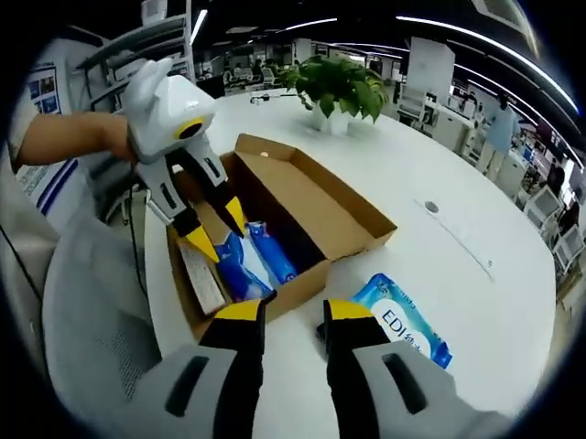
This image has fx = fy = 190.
Need the farther of the spot at x=231, y=104 and the blue soft pack seen at x=253, y=260 from the camera.
The spot at x=231, y=104

Does the camera see the spot at x=200, y=324 at a greater distance than the spot at x=394, y=255? (yes/no)
No

What distance separates the spot at x=439, y=124 from the camera? Answer in centimeters. Say it as you would aloud.
Two hundred three centimetres

Could you estimate how far the spot at x=189, y=115 is from the camera? Answer in centimeters. Say it as you would aloud.
Eleven centimetres

What is the distance between the spot at x=439, y=124 and the blue soft pack seen at x=253, y=260, measured point to point? Answer in centimeters. Say it as you would aloud.
Three hundred eighteen centimetres

Which of the spot at x=321, y=52 and the spot at x=288, y=344 is at the greater distance from the camera?
The spot at x=321, y=52

